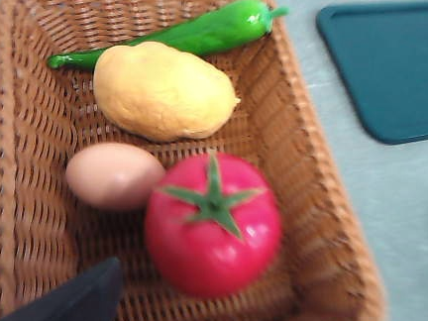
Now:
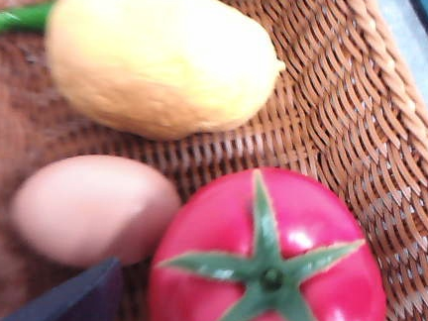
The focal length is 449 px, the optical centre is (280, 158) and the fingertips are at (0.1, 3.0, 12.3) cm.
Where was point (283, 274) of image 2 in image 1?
[221, 202]
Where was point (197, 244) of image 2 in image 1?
[176, 184]
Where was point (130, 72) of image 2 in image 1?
[144, 95]
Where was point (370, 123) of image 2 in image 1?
[290, 139]
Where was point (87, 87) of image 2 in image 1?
[117, 102]
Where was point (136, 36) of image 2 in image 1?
[149, 75]
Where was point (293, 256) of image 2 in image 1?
[228, 195]
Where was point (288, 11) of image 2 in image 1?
[248, 69]
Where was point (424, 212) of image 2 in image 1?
[315, 191]
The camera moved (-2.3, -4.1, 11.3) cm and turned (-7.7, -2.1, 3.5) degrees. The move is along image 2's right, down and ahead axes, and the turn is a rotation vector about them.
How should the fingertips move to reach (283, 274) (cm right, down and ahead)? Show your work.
In image 1: (221, 202)
Lens distortion: small
With the camera's turn undone = (221, 202) rotated by (7.7, 2.1, -3.5) degrees = (239, 144)
Disparity in y = 144 - 274 = -130 px
Pixels from centre = 144 - 158 = -14 px
Depth = (focal length * move down - pixels from centre * move ahead) / disparity = (449 * (-4.1) - (-14) * 11.3) / (-130) = (-1840.9 - (-158.2)) / (-130) = -1682.7 / (-130) = 12.9 cm
Right of the camera = (x - centre x) * depth / focal length = (283 - 280) * 12.9 / 449 = 0.1 cm
Down from the camera = (y - centre y) * depth / focal length = (274 - 158) * 12.9 / 449 = 3.3 cm
From the fingertips = (right, down, depth) - fingertips = (0.1, 3.3, 12.9) - (0.1, 3.0, 12.3) = (0.0, 0.3, 0.6) cm
Between the fingers? yes
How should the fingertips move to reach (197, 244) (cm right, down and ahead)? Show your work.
In image 1: (176, 184)
Lens distortion: small
With the camera's turn undone = (176, 184) rotated by (7.7, 2.1, -3.5) degrees = (193, 129)
Disparity in y = 129 - 244 = -115 px
Pixels from centre = 129 - 158 = -29 px
Depth = (focal length * move down - pixels from centre * move ahead) / disparity = (449 * (-4.1) - (-29) * 11.3) / (-115) = (-1840.9 - (-327.7)) / (-115) = -1513.2 / (-115) = 13.2 cm
Right of the camera = (x - centre x) * depth / focal length = (197 - 280) * 13.2 / 449 = -2.4 cm
Down from the camera = (y - centre y) * depth / focal length = (244 - 158) * 13.2 / 449 = 2.5 cm
From the fingertips = (right, down, depth) - fingertips = (-2.4, 2.5, 13.2) - (0.1, 3.0, 12.3) = (-2.5, -0.5, 0.9) cm
Between the fingers? maybe
